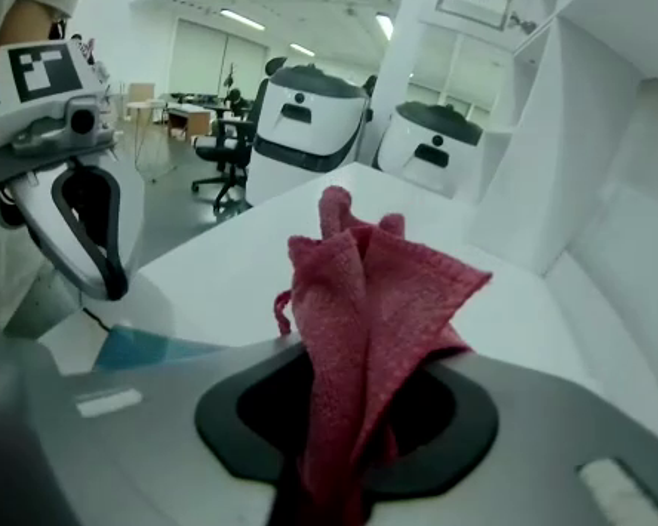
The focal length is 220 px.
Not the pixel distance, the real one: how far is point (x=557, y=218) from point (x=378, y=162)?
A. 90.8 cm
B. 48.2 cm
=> A
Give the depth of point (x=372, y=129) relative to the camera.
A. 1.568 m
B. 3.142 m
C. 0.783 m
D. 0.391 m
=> A
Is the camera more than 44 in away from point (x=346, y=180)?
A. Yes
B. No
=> B
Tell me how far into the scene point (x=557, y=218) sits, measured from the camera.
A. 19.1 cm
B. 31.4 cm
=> B
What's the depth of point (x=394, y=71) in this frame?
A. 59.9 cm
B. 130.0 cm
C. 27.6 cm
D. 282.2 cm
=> B
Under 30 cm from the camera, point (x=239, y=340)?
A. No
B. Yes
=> B
